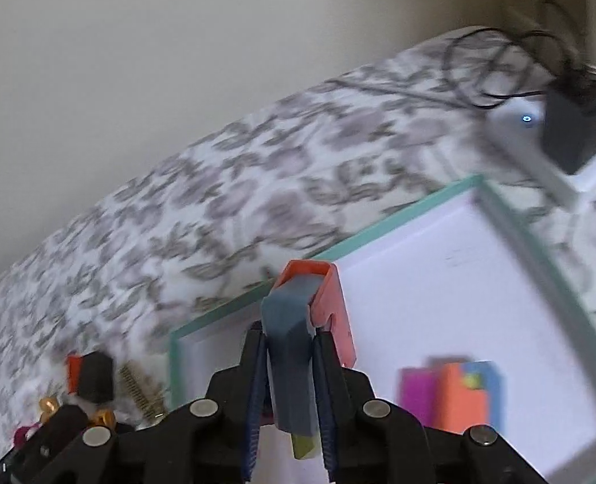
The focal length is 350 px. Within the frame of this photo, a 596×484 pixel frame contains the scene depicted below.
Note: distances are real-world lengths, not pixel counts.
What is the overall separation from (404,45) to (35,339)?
0.745 metres

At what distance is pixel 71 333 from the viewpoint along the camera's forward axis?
1.324 ft

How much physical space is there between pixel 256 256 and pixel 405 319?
0.502 ft

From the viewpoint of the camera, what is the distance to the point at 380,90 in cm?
39.0

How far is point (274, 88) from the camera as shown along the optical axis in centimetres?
48.1

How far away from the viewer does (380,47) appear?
44.8 centimetres

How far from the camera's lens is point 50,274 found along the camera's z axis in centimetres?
53.1

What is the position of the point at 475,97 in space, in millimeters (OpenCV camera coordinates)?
(190, -154, 320)

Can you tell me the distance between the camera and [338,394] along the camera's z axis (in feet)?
0.276

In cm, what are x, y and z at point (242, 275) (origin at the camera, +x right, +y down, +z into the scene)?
(-5.1, 3.1, 32.6)

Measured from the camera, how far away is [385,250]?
10.72 inches

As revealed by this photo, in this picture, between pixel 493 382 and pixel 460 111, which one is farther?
pixel 460 111

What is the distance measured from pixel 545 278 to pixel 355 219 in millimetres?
166

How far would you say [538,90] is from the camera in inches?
11.42

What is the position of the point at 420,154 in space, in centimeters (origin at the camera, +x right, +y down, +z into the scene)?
(11.5, -8.1, 31.0)

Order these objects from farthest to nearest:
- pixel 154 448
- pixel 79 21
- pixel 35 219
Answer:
pixel 35 219 > pixel 79 21 > pixel 154 448

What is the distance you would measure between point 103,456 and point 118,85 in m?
0.529

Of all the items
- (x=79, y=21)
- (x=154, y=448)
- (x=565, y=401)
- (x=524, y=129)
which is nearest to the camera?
(x=154, y=448)

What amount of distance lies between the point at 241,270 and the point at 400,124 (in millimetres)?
219

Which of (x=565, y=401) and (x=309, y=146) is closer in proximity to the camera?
(x=565, y=401)

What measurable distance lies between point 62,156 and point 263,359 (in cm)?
60.9

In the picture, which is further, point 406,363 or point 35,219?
point 35,219

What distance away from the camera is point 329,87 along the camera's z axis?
435mm
